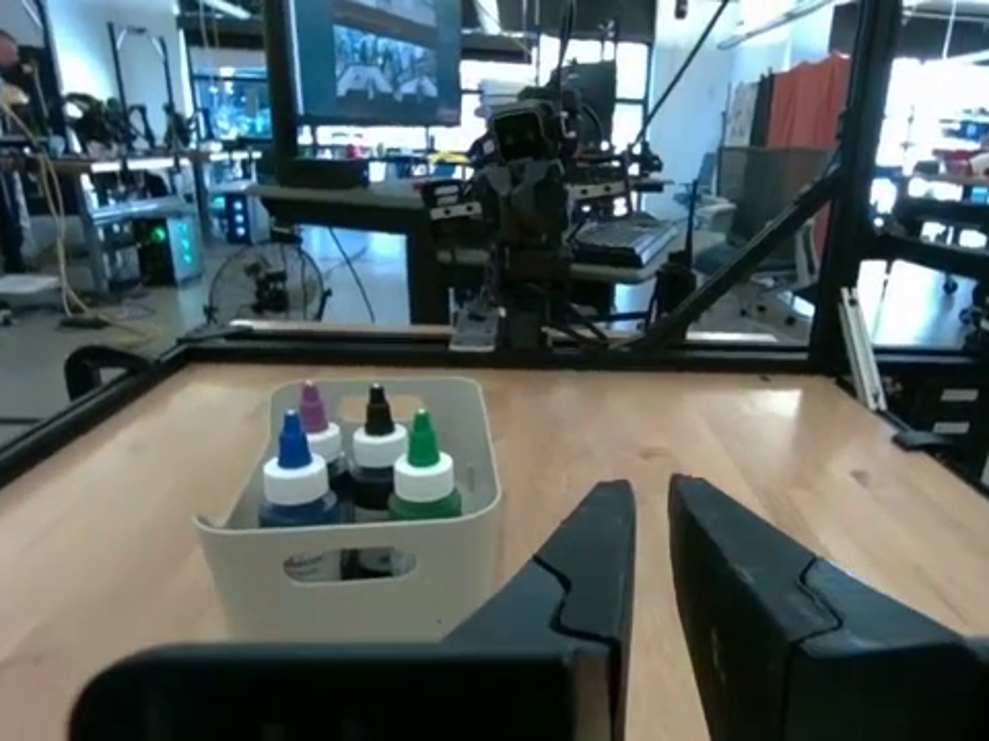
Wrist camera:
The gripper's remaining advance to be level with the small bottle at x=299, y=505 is 6.4 in.
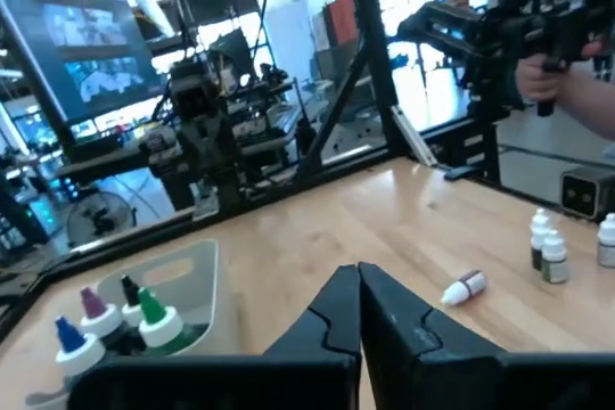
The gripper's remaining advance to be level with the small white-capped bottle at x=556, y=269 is 7.3 in.
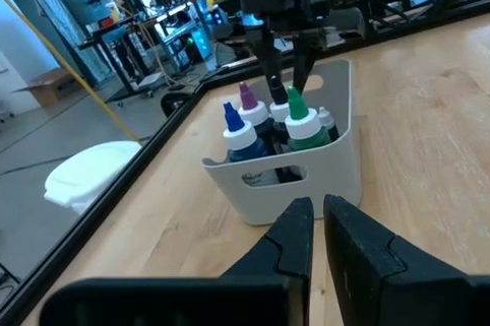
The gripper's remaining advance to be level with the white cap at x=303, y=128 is 6.0 in.
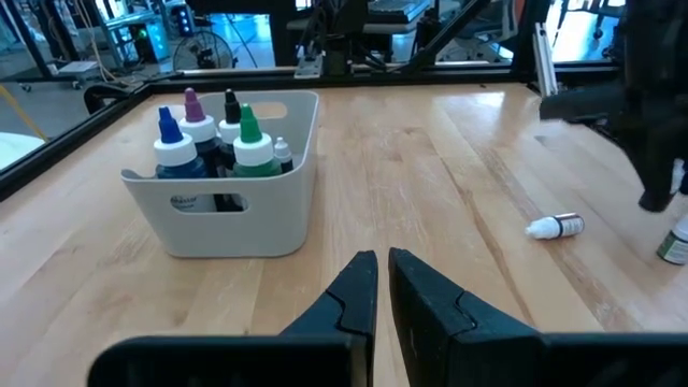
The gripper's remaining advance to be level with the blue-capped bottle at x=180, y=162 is 5.8 in.
